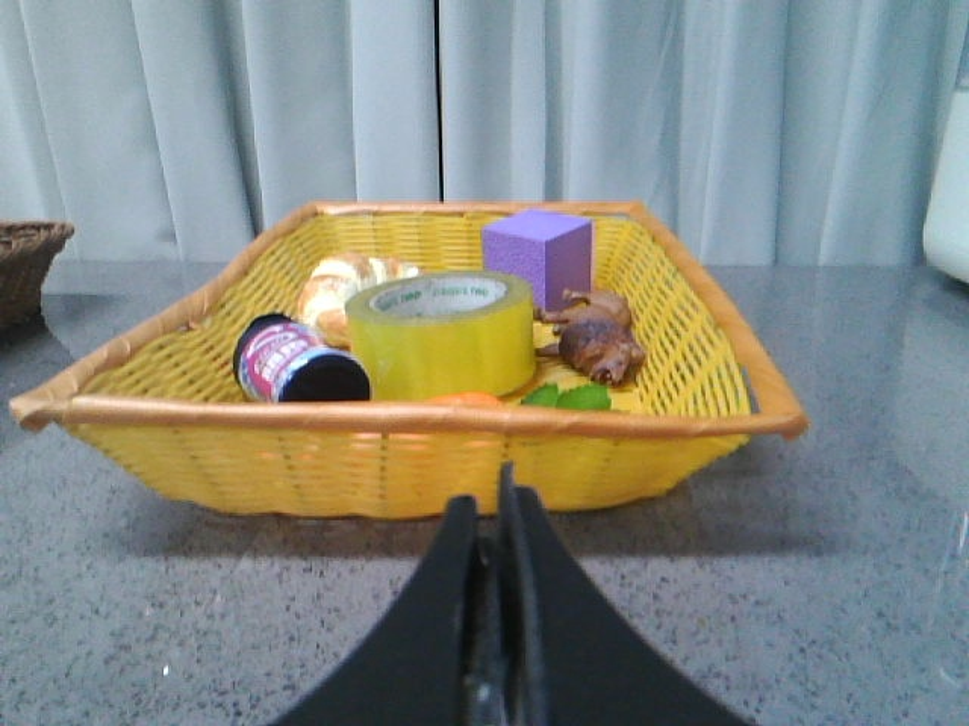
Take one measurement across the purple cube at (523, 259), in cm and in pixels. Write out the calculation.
Actual size ≈ 8.0 cm
Opposite edges: (483, 259), (591, 259)
Apparent size = 591 − 483 = 108 px
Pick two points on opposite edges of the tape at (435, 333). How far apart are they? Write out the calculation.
Actual size ≈ 10.1 cm
Opposite edges: (351, 340), (531, 329)
Apparent size = √((531 − 351)² + (340 − 329)²) = 180 px
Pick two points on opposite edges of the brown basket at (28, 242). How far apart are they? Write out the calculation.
Actual size ≈ 7.7 cm
Opposite edges: (37, 221), (37, 312)
Apparent size = 312 − 221 = 91 px
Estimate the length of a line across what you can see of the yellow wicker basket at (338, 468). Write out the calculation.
Actual size ≈ 29.0 cm
Opposite edges: (79, 360), (769, 360)
Apparent size = 769 − 79 = 690 px
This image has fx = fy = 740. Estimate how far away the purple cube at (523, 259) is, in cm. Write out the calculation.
Distance = focal length × actual size / apparent size = 740 × 8.0 / 108 = 54.8 cm
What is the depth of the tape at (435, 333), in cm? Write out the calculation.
Distance = focal length × actual size / apparent size = 740 × 10.1 / 180 = 41.5 cm
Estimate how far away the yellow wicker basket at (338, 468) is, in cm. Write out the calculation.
Distance = focal length × actual size / apparent size = 740 × 29.0 / 690 = 31.1 cm
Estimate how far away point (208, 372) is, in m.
0.395
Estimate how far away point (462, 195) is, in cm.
75.4
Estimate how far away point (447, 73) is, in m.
0.713
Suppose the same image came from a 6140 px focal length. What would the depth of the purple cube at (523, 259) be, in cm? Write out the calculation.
Distance = focal length × actual size / apparent size = 6140 × 8.0 / 108 = 454.8 cm
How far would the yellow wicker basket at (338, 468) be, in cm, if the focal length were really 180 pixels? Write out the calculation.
Distance = focal length × actual size / apparent size = 180 × 29.0 / 690 = 7.6 cm
